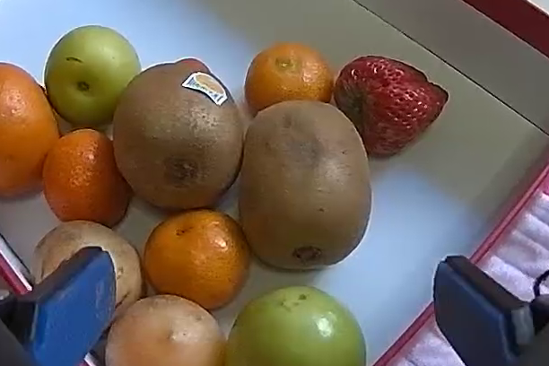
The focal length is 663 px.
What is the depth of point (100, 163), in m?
0.258
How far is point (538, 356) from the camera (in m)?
0.071
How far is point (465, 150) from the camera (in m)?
0.292
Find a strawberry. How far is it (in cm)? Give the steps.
Pixel: (386, 102)
Edge pixels: (361, 56), (418, 139)
Size in the image = √((418 - 361)² + (139 - 56)²) = 101 px
True size ≈ 4.2 cm
Distance from the camera = focal length · true size / size in the image = 663 · 4.2 / 101 = 27.6 cm
